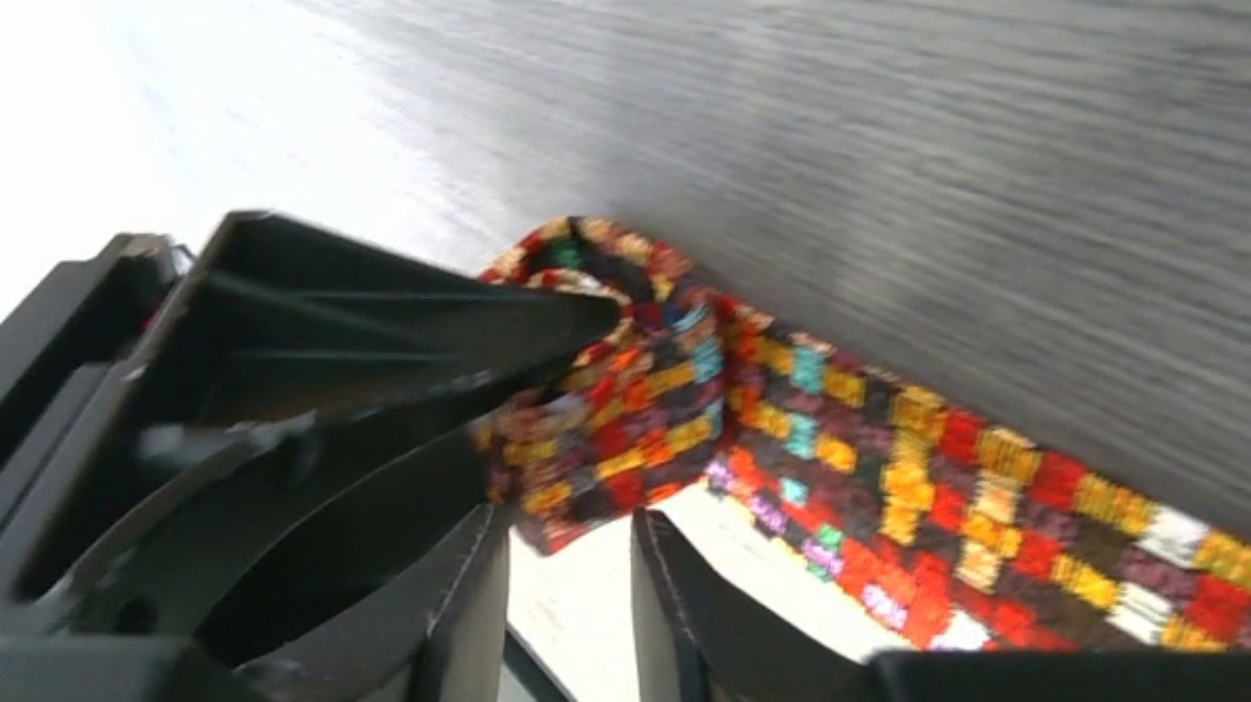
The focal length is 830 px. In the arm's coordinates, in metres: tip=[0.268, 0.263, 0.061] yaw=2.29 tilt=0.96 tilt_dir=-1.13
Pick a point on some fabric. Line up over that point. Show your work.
Fabric: at (972, 537)
Where the gripper would land: (684, 460)
Offset right in the image ≈ 0.050 m
Offset up in the image ≈ 0.010 m (as if seen from straight overhead; perspective puts the point's pixel below the landing spot)
Image right, in the arm's axes = (cos(yaw), sin(yaw)) = (cos(2.29), sin(2.29)) = (-0.659, 0.752)
Image up, in the arm's axes = (-sin(yaw), cos(yaw)) = (-0.752, -0.659)
Move = offset right × image right + offset up × image up = 0.050 × (-0.659, 0.752) + 0.010 × (-0.752, -0.659) = (-0.040, 0.031) m
Goal = tip + move = (0.268, 0.263) + (-0.040, 0.031) = (0.228, 0.294) m
Distance to move = √((-0.040)² + 0.031²) = 0.051 m
Already lined up (within 0.02 m)? 0.051 ≥ 0.02, so no
